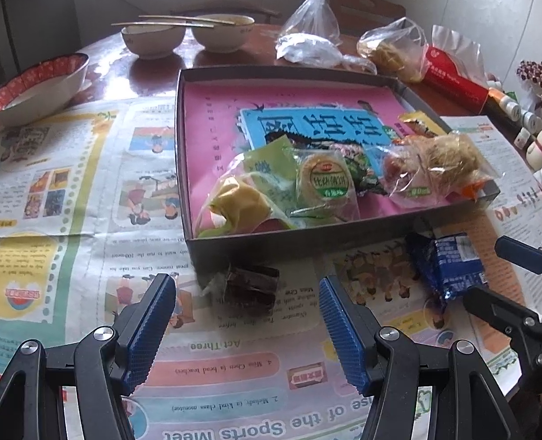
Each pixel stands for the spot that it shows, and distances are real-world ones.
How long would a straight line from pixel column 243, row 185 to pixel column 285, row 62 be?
352 mm

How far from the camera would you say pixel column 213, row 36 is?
364 mm

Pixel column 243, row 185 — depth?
158 mm

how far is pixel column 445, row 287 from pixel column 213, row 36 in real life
453 mm

